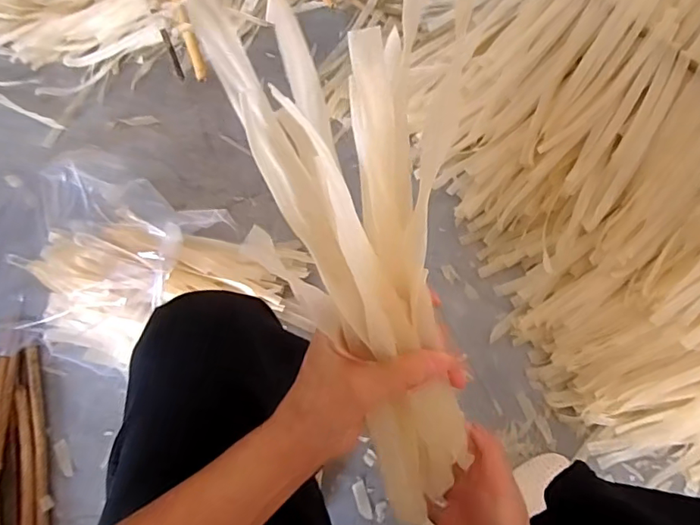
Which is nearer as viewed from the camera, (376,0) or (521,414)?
(521,414)

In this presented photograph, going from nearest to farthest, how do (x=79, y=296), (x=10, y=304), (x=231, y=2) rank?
(x=79, y=296)
(x=10, y=304)
(x=231, y=2)

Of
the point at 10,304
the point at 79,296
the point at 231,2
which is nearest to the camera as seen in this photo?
the point at 79,296

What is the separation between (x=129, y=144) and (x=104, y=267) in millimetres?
409

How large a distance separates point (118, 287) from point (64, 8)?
700 mm

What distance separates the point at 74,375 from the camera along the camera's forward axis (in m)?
0.862

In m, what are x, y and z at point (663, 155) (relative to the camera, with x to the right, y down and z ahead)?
(0.463, -0.158, 0.781)

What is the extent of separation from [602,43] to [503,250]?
357 millimetres

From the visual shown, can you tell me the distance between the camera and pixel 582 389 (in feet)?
2.582

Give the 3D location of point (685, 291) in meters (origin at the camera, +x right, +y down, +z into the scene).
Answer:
(0.483, 0.042, 0.763)

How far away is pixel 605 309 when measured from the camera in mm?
801

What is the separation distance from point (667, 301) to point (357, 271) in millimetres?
661

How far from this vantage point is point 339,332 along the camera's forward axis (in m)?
0.324

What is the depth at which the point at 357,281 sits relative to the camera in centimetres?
29.5

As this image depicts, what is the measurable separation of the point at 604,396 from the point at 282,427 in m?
0.594

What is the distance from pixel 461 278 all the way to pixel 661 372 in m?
0.318

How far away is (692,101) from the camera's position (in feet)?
2.521

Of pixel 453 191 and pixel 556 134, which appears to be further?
pixel 453 191

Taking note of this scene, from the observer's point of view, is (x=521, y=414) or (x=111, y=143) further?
(x=111, y=143)

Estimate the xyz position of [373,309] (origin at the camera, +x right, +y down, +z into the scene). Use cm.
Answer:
(1.3, 2.6, 30.1)

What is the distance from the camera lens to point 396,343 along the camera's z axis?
1.012ft

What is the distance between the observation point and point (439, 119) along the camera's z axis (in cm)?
95.8

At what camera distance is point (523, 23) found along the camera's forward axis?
0.900m
